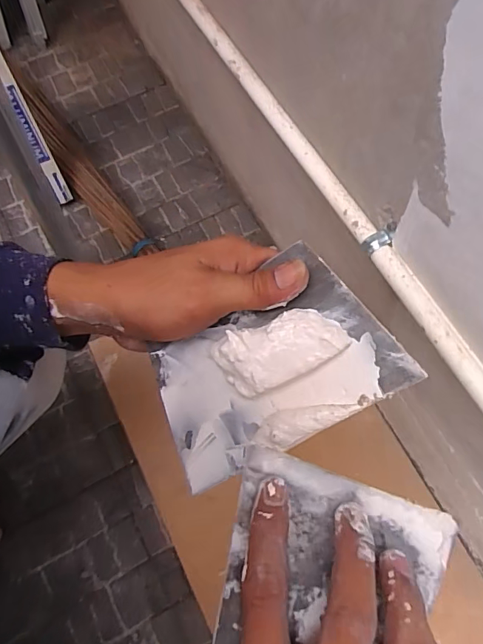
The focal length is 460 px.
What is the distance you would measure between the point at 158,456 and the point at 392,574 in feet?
1.57

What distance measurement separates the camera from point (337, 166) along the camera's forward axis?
0.44 m

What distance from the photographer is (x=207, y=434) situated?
0.908 ft

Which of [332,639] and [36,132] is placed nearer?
[332,639]

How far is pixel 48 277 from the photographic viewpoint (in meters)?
0.27

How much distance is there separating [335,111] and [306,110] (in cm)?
4.9

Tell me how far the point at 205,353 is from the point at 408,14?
9.71 inches

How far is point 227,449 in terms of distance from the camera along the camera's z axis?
274mm

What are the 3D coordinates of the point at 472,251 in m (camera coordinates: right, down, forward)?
(0.167, -0.051, 0.331)

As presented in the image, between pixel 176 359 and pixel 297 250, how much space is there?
9.8 cm

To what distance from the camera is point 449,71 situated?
0.918ft

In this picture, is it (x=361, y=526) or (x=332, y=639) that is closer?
(x=332, y=639)

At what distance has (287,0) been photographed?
1.319 feet

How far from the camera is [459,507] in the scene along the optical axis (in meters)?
0.56

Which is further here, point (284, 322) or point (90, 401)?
point (90, 401)

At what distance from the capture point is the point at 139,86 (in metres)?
0.87

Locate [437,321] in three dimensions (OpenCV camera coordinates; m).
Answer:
(0.168, 0.000, 0.392)

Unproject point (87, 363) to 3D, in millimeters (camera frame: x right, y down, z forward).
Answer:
(-233, 63, 692)

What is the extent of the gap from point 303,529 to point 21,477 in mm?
541

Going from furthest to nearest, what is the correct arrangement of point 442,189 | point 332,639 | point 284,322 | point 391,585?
point 442,189
point 284,322
point 391,585
point 332,639

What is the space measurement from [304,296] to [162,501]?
1.516 feet

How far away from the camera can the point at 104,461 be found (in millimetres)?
637

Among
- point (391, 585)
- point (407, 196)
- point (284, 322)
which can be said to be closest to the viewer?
point (391, 585)
